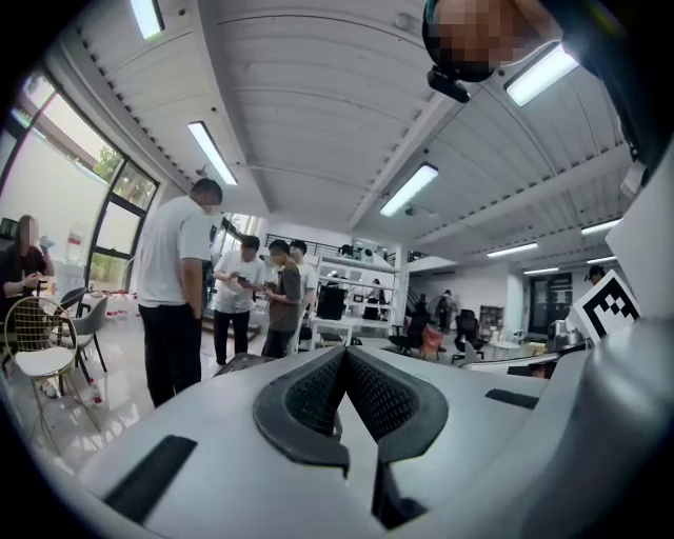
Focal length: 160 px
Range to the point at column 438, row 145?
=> 1.341 m
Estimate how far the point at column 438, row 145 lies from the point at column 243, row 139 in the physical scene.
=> 2.298 m
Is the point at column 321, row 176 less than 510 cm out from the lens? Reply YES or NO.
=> YES
